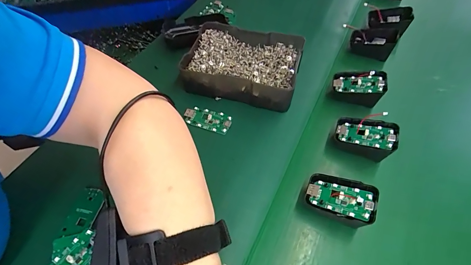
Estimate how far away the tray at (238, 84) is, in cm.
40.0
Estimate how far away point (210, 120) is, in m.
0.358
